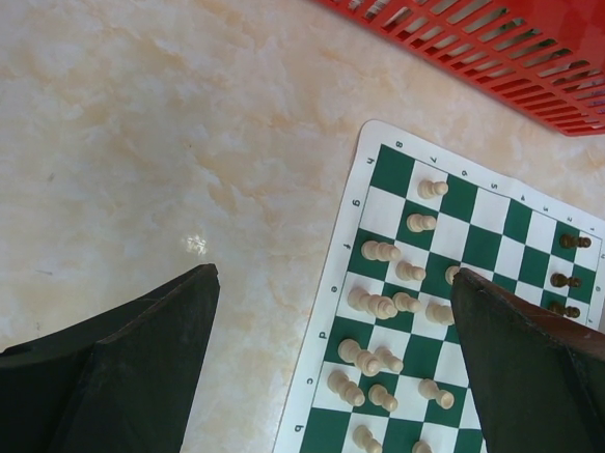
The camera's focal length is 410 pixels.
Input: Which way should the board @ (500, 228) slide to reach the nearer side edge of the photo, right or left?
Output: right
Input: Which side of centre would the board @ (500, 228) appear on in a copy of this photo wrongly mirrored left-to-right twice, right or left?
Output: right
